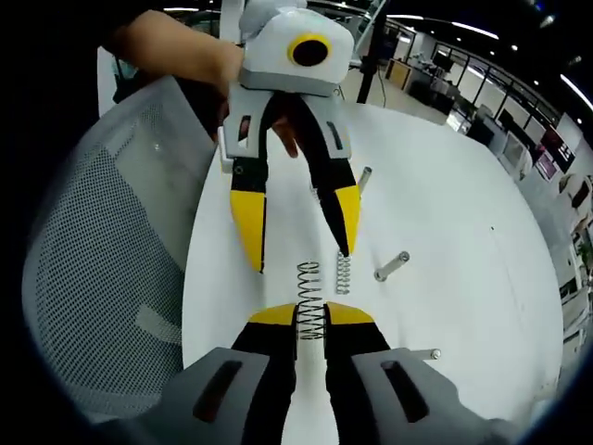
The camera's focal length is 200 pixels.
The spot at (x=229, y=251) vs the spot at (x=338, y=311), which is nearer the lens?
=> the spot at (x=338, y=311)
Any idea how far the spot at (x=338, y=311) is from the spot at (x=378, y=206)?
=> 22.0 cm
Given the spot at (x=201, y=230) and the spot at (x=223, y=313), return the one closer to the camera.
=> the spot at (x=223, y=313)
